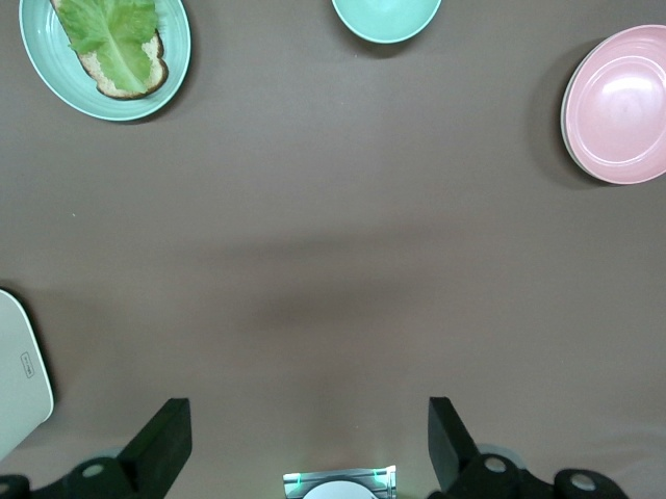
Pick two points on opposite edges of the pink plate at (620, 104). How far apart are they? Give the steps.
True size ≈ 18.8 cm
Edge pixels: (612, 35), (612, 183)
Size in pixels = 183 − 35 = 148 px
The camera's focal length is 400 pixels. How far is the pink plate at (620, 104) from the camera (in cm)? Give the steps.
Depth = focal length × true size / size in pixels = 400 × 18.8 / 148 = 50.8 cm
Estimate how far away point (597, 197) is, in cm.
58.4
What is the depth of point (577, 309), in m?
0.629
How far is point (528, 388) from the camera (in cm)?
66.2
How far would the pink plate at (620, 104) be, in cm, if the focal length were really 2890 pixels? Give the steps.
Depth = focal length × true size / size in pixels = 2890 × 18.8 / 148 = 367.1 cm
